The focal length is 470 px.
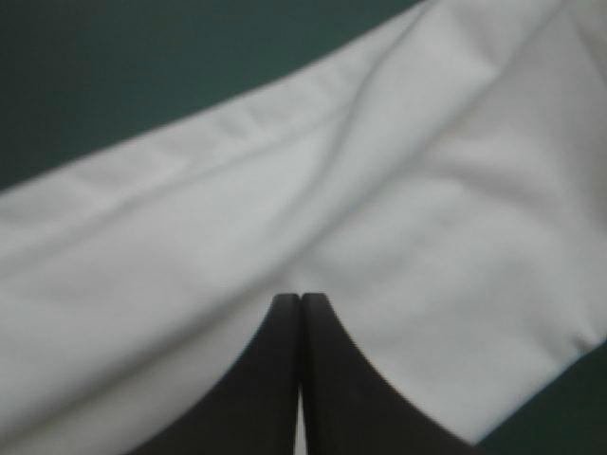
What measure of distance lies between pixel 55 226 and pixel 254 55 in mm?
103

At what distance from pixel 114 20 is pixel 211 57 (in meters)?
0.040

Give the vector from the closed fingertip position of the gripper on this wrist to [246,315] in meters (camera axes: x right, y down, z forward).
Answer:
(-0.022, 0.011, 0.058)

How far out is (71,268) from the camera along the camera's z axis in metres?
0.165

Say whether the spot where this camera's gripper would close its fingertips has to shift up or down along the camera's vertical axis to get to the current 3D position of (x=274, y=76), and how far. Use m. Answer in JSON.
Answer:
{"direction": "up", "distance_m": 0.086}

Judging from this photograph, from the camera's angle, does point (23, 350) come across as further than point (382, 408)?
Yes

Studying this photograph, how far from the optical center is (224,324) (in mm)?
175

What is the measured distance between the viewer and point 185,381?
169 millimetres

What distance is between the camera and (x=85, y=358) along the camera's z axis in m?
0.158

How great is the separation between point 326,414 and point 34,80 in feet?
0.546

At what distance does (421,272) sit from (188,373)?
0.333 feet

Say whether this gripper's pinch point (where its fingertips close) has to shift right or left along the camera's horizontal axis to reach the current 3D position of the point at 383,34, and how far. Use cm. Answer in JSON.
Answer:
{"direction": "right", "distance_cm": 3.8}

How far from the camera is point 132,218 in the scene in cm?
17.4

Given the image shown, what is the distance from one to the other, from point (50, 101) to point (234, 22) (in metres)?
0.080

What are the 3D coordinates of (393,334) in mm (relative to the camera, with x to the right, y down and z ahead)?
(38, 53, 191)

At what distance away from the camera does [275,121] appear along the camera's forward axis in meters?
0.198

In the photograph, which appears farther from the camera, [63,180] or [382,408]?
[63,180]

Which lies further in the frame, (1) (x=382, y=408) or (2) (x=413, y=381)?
(2) (x=413, y=381)

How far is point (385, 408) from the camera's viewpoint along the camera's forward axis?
7.0cm

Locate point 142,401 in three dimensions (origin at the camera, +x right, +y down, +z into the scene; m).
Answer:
(-0.055, 0.069, 0.165)

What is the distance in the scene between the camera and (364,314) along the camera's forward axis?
0.620 ft

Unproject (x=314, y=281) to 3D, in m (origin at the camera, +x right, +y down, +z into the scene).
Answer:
(0.006, 0.031, 0.188)

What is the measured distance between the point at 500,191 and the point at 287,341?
0.531 feet

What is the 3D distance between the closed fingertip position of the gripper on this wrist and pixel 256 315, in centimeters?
6.3

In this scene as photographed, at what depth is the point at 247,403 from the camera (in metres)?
0.071
